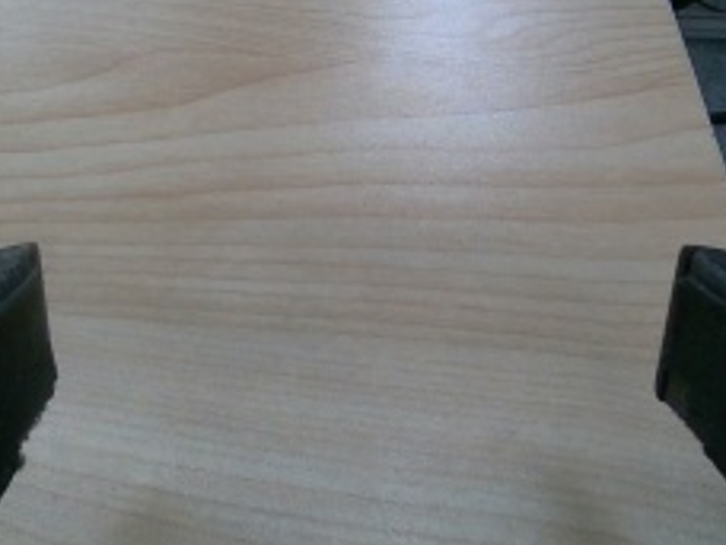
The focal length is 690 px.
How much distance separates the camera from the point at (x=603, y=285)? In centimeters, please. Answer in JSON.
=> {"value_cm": 14.3}
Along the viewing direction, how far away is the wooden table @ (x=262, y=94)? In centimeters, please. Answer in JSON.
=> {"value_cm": 17.5}
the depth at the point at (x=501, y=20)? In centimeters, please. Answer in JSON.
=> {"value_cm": 19.6}
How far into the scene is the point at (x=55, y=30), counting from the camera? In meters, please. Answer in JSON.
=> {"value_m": 0.191}
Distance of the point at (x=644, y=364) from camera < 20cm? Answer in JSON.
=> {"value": true}
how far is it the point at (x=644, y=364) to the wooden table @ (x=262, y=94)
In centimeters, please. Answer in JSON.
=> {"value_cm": 10.8}
